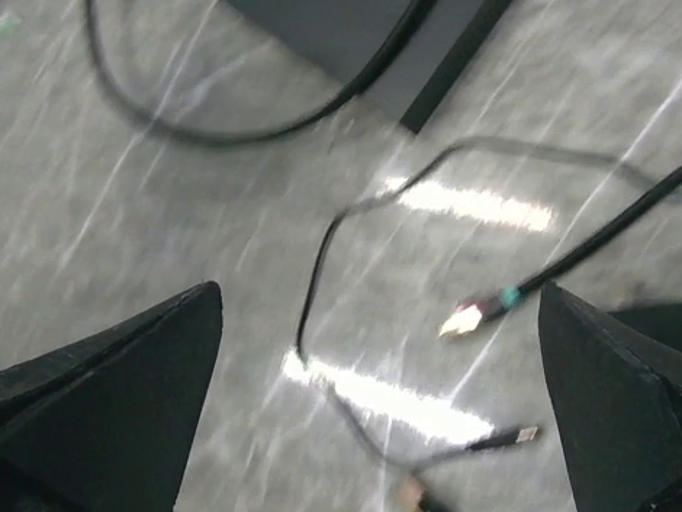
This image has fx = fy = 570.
- Is distance camera to the spot at (288, 41) smaller than 200 millimetres? Return a boolean.
- False
- Is distance camera to the spot at (675, 92) smaller than 120 millimetres? Return a boolean.
- False
- Is distance camera to the spot at (314, 285) smaller than 600 millimetres? Return a boolean.
- True
- Is distance camera to the spot at (340, 125) smaller than 600 millimetres? Return a boolean.
- True
- Is distance camera to the spot at (324, 350) smaller than 200 millimetres? Return a boolean.
- False
- Is distance camera to the spot at (608, 115) smaller than 100 millimetres? Return a boolean.
- False
- Tell me the distance from the viewpoint to the spot at (449, 50). Reply in plain English.
- Approximately 283 millimetres.
- Please compute the straight-line distance between the spot at (340, 125) and the spot at (324, 350). Reply in plain English.
- Looks like 131 millimetres.
